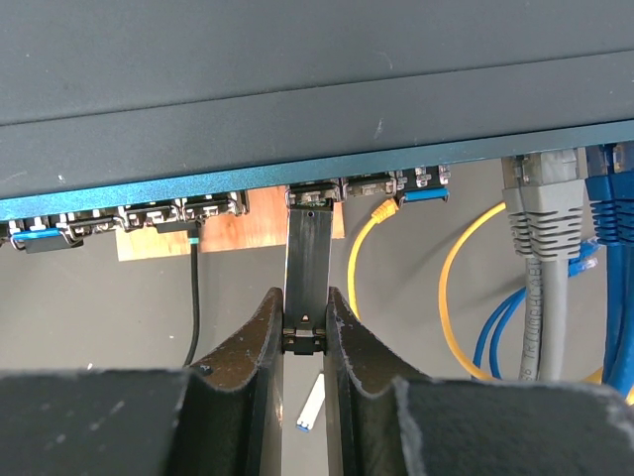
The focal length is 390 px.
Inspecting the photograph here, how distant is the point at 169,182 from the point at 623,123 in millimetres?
108

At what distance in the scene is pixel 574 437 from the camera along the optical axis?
0.031 m

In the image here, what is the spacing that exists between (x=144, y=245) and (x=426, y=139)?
0.347 metres

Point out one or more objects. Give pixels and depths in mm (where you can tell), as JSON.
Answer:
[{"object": "yellow cable", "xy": [352, 273]}, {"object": "plug", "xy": [193, 239], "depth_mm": 366}, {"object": "dark flat module", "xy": [309, 258], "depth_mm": 124}, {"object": "grey cable", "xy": [536, 279]}, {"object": "switch port", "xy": [314, 194], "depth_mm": 98}]

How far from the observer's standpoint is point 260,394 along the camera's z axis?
0.062m

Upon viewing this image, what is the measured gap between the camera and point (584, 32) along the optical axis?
0.088 m

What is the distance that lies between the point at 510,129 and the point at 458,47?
0.073ft

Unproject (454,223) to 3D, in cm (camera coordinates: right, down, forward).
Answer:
(13.6, -1.7, 38.5)

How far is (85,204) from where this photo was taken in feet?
0.287

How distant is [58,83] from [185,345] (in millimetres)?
344

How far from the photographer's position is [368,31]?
0.086 metres

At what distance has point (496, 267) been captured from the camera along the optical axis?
38.7 cm

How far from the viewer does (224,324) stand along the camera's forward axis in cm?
38.8

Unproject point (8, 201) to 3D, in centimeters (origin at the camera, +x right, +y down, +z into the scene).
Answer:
(-6.9, -0.9, 8.6)

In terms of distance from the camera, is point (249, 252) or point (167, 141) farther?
point (249, 252)

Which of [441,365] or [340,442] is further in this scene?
[441,365]

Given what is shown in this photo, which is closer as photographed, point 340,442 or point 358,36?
point 340,442

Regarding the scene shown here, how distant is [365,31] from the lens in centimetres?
8.6
